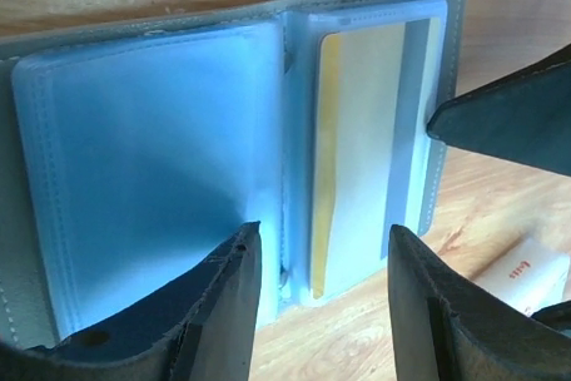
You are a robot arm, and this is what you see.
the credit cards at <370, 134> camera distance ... 0.168 m
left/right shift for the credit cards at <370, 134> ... Right by 0.014 m
